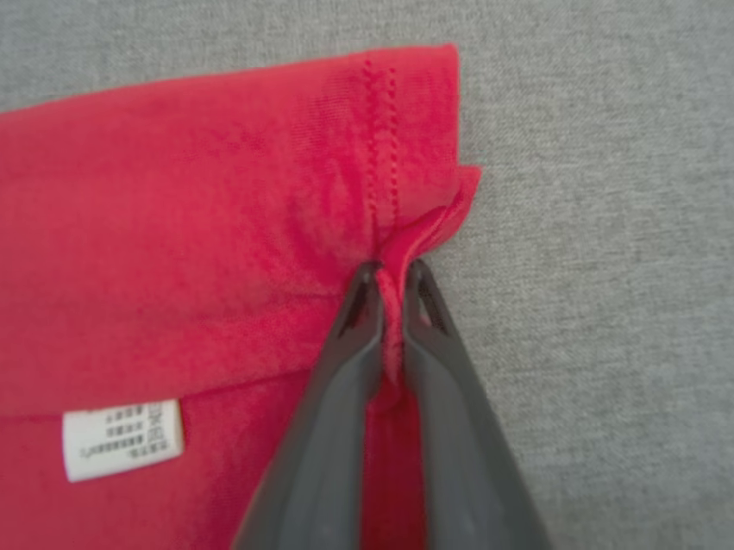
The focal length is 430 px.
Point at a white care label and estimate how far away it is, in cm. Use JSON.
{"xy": [122, 438], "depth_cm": 8.9}
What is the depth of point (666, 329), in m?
0.096
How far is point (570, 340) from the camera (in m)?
0.096
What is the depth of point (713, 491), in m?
0.089
